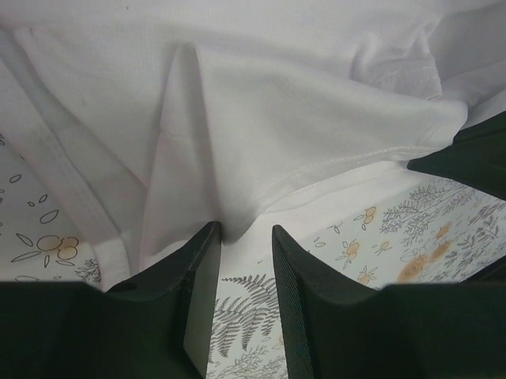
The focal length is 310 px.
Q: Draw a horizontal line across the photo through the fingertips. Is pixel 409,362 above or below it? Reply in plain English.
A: In the photo, pixel 409,362 is below the fingertips.
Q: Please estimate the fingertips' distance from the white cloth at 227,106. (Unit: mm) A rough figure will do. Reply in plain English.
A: The gap is 58 millimetres.
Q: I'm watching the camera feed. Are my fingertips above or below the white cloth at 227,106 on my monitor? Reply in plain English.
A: The fingertips appear below the white cloth at 227,106 in the camera image.
